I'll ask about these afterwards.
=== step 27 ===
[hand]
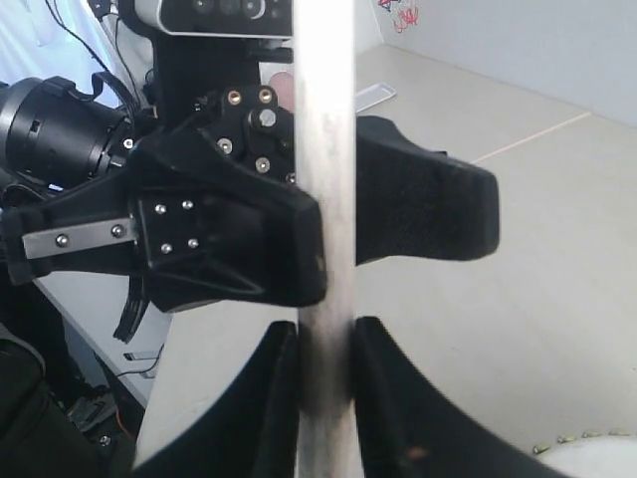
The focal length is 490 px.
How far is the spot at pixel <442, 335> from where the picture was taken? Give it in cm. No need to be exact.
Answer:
48 cm
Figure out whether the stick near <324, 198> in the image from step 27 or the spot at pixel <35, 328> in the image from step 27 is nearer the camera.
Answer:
The stick near <324, 198> in the image from step 27
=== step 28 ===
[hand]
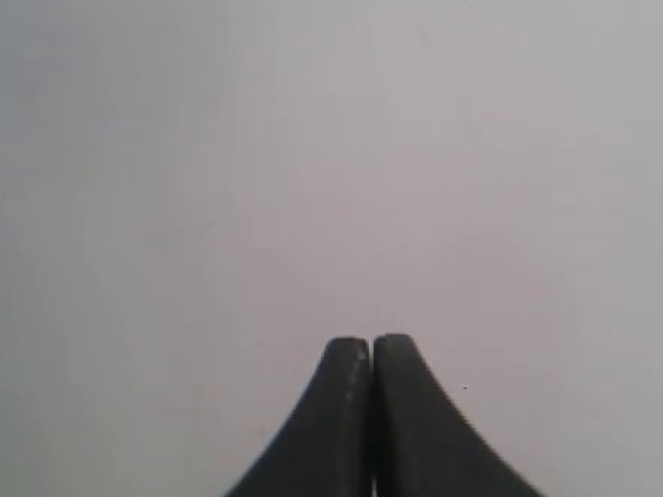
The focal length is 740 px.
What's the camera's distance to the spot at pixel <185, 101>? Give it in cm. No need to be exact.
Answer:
72 cm
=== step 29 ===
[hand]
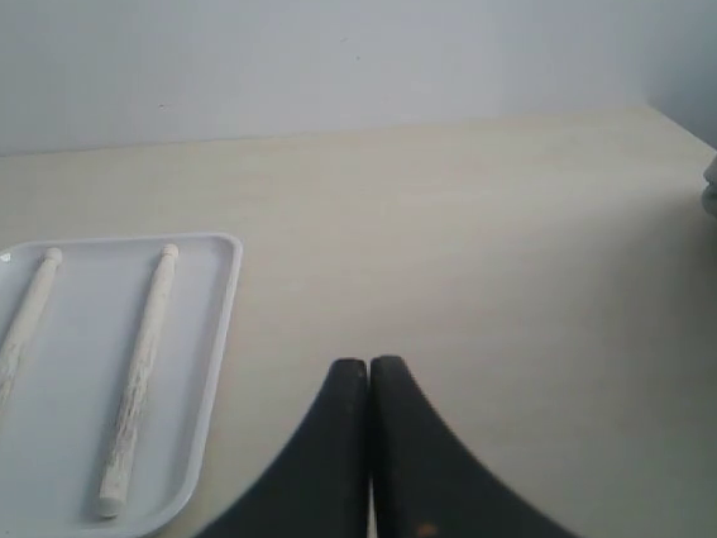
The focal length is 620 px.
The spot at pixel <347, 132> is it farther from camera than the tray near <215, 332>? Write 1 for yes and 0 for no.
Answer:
1
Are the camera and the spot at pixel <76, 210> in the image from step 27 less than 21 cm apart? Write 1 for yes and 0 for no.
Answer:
1
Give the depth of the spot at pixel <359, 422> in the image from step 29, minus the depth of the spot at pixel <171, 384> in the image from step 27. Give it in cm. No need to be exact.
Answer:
-49 cm
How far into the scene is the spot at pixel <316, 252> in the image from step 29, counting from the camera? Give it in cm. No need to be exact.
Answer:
49 cm
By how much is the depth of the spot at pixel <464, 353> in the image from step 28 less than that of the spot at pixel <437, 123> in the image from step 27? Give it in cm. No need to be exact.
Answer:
27 cm
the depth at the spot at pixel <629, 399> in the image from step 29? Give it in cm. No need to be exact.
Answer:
35 cm
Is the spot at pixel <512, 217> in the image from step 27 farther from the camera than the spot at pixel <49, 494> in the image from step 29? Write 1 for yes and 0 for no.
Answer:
1
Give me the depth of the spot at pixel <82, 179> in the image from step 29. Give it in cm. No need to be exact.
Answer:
61 cm
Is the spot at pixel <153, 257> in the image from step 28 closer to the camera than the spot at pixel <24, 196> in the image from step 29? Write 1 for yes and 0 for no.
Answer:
0
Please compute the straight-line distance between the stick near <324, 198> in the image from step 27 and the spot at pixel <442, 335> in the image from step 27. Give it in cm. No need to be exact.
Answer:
42 cm
